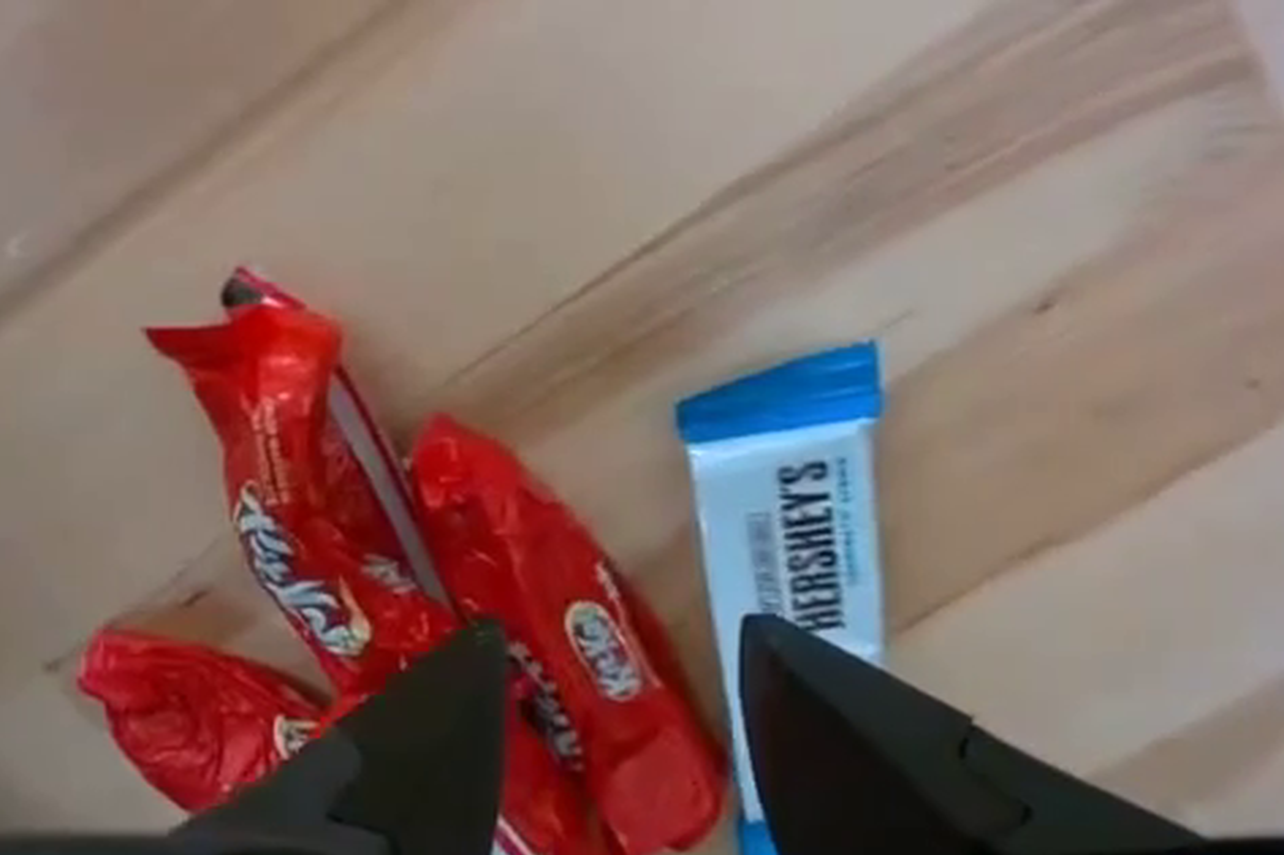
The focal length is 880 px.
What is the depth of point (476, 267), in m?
0.146
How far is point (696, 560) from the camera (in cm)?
15.7
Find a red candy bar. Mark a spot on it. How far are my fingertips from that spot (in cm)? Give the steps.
Where the fingertips would meet: pixel (626, 650), depth ≈ 11.0 cm
Red candy bar: pixel (527, 571), depth ≈ 13.9 cm
Ahead = object depth - fingertip depth = 13.9 - 11.0 = 2.9 cm
Right of the fingertips ≈ -1.3 cm
Down from the fingertips ≈ -0.7 cm
Distance = √(ahead² + right² + down²) = √(2.9² + (-1.3)² + (-0.7)²) = 3.3 cm
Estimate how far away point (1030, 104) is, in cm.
13.8
